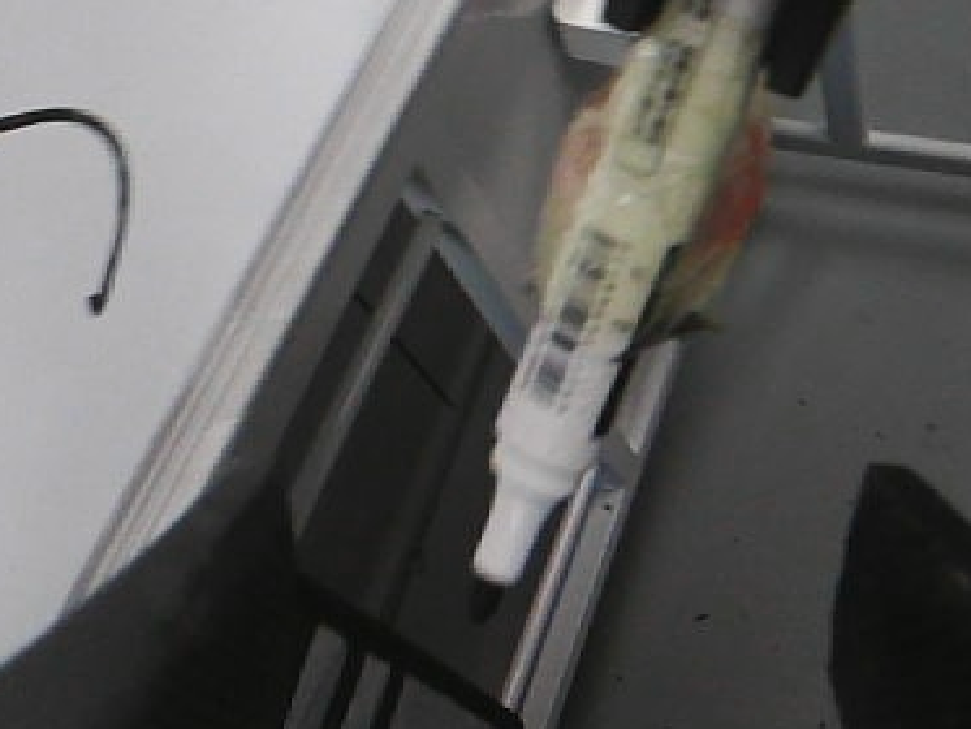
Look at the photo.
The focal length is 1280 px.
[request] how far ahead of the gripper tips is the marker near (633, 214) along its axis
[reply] About 54 millimetres along the axis.
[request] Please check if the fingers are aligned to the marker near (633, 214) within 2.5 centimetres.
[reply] Yep
